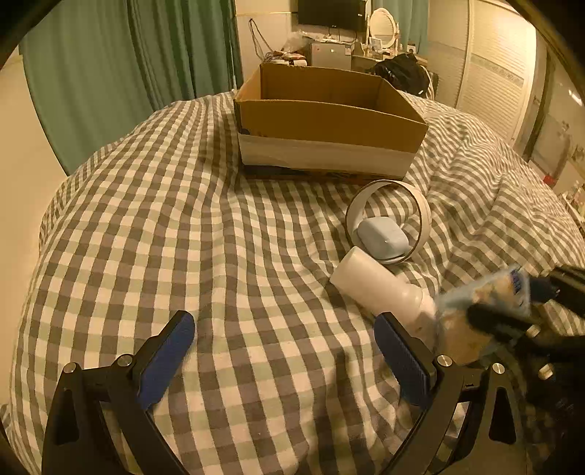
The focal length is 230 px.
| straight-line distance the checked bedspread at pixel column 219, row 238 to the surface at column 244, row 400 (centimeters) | 11.5 |
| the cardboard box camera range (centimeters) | 19.1 |
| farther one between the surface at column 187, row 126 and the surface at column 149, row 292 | surface at column 187, row 126 |
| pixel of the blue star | Blue star not visible |
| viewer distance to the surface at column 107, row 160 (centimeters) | 16.3 |
